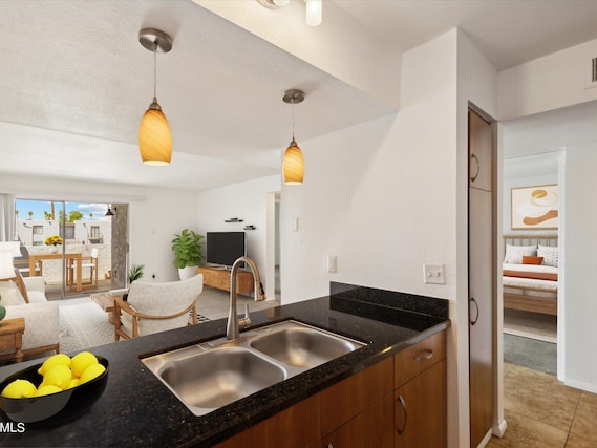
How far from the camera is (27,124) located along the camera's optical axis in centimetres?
192

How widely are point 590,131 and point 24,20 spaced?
11.2 feet

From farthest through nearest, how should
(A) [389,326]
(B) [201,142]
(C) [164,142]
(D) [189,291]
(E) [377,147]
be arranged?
(D) [189,291], (B) [201,142], (E) [377,147], (A) [389,326], (C) [164,142]

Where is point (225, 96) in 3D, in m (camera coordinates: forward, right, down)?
(1.65, -0.40, -0.70)

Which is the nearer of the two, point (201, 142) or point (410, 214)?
point (410, 214)

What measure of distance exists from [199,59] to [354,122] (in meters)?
1.09

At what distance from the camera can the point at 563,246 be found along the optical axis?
2.84 m

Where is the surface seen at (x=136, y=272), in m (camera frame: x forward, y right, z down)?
(6.71, -3.63, 1.08)

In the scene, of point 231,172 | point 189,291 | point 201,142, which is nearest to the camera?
point 201,142

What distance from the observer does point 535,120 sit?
2115mm

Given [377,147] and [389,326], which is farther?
[377,147]

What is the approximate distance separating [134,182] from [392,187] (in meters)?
6.13

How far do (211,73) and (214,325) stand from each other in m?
1.23

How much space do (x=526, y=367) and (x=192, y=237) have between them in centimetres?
670

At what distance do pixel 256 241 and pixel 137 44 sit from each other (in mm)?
5219

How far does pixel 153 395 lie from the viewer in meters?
0.89

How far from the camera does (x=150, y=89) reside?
61.4 inches

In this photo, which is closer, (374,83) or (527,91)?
(374,83)

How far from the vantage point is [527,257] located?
5.55 m

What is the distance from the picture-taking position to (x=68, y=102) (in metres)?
1.65

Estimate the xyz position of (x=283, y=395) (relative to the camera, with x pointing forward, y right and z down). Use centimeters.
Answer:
(90, -4, 50)

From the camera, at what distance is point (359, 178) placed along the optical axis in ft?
6.82

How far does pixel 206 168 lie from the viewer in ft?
16.5
